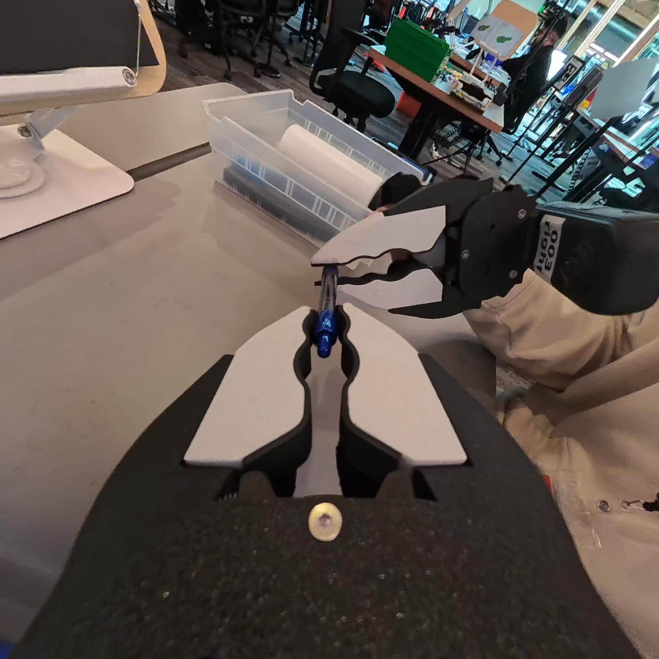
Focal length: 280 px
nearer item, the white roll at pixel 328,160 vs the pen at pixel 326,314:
The pen.
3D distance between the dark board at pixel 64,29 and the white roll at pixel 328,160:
0.320 meters.
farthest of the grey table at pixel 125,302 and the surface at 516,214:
The grey table at pixel 125,302.
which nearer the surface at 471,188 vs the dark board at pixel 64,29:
The surface at 471,188.
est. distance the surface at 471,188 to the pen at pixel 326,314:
0.131 meters.
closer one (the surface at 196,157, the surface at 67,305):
The surface at 67,305.
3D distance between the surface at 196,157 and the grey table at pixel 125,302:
0.314 meters.
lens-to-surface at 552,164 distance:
4.750 meters.
